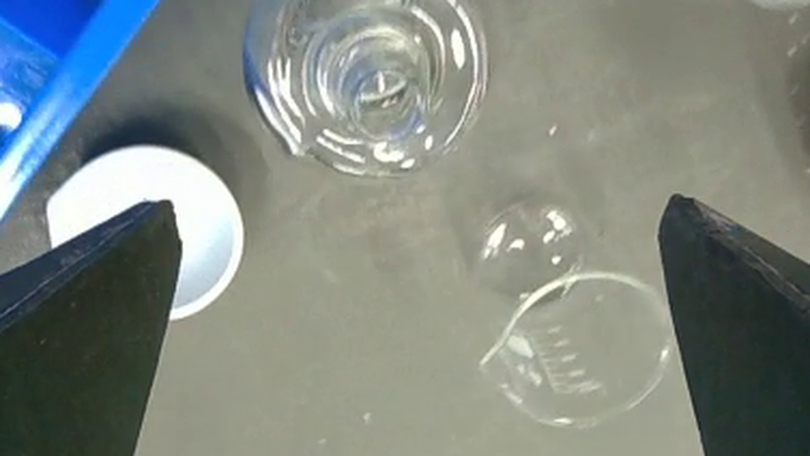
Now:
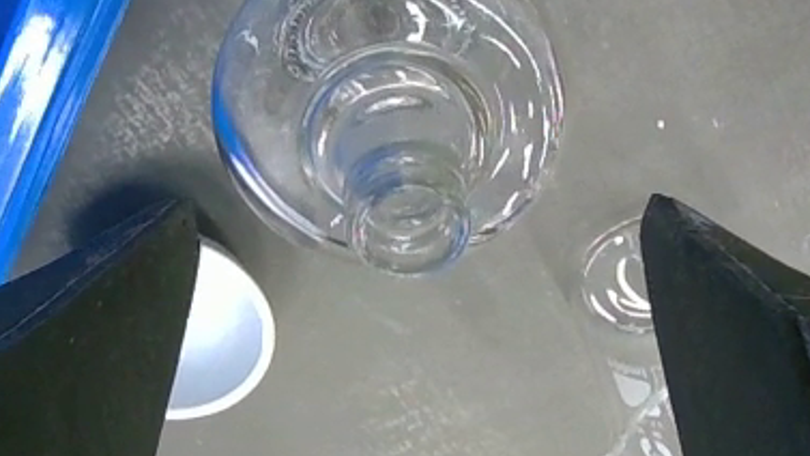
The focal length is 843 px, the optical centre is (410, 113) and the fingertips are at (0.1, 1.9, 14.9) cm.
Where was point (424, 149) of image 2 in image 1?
[396, 74]
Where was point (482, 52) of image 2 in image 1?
[438, 22]
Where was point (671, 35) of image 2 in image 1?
[565, 62]
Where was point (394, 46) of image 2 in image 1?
[380, 8]
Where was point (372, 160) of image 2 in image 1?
[359, 80]
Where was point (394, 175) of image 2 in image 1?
[377, 81]
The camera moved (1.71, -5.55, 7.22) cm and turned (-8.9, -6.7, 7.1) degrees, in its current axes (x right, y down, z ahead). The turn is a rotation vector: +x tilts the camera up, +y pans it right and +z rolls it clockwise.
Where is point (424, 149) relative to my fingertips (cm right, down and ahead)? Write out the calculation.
Match in image 1: (396, 74)
Lens distortion: small
Corrected for the turn = (396, 74) rotated by (8.9, 6.7, -7.1) degrees = (482, -64)
Shift in y = -64 - 149 = -213 px
Pixels from centre = -64 - 113 = -177 px
Depth = (focal length * move down - pixels from centre * move ahead) / shift = (843 * (-5.55) - (-177) * 7.22) / (-213) = (-4678.65 - (-1277.94)) / (-213) = -3400.71 / (-213) = 16.0 cm
Right of the camera = (x - centre x) * depth / focal length = (424 - 410) * 16.0 / 843 = 0.3 cm
Down from the camera = (y - centre y) * depth / focal length = (149 - 113) * 16.0 / 843 = 0.7 cm
From the fingertips = (right, down, depth) - fingertips = (0.3, 0.7, 16.0) - (0.1, 1.9, 14.9) = (0.2, -1.2, 1.1) cm
Between the fingers? no
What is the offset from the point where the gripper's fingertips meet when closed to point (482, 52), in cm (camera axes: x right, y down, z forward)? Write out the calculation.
Match in image 1: (438, 22)
Lens distortion: small
Corrected for the turn = (438, 22) rotated by (8.9, 6.7, -7.1) degrees = (519, -124)
Shift in y = -124 - 52 = -176 px
Pixels from centre = -124 - 113 = -237 px
Depth = (focal length * move down - pixels from centre * move ahead) / shift = (843 * (-5.55) - (-237) * 7.22) / (-176) = (-4678.65 - (-1711.14)) / (-176) = -2967.51 / (-176) = 16.9 cm
Right of the camera = (x - centre x) * depth / focal length = (482 - 410) * 16.9 / 843 = 1.4 cm
Down from the camera = (y - centre y) * depth / focal length = (52 - 113) * 16.9 / 843 = -1.2 cm
From the fingertips = (right, down, depth) - fingertips = (1.4, -1.2, 16.9) - (0.1, 1.9, 14.9) = (1.3, -3.1, 2.0) cm
Between the fingers? no
